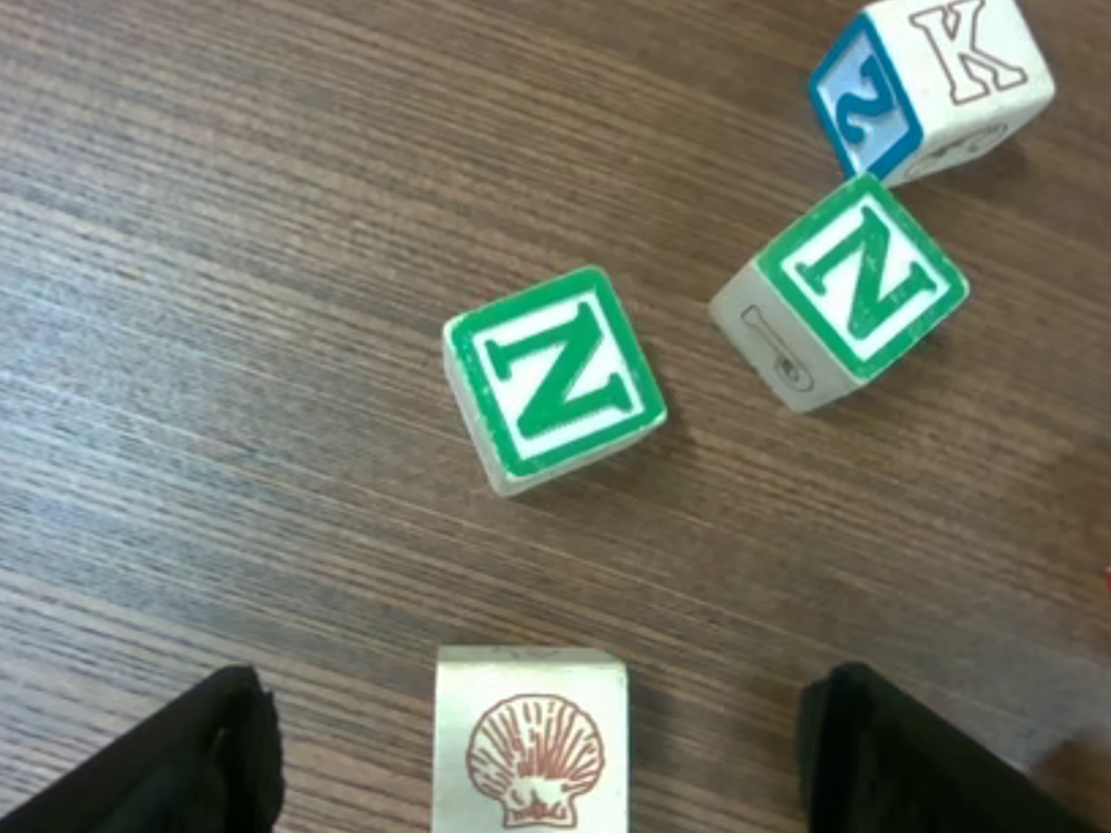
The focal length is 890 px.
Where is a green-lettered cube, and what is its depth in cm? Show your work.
Pixel: (559, 398)
Edges: (465, 414), (636, 343)
Size in the image = sqrt((636 - 465)^2 + (414 - 343)^2) = 185 px
True size: about 3.1 cm
Distance from the camera = focal length * true size / size in the image = 890 * 3.1 / 185 = 14.9 cm
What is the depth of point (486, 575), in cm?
16.9
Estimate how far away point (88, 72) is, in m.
0.181
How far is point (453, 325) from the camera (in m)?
0.147
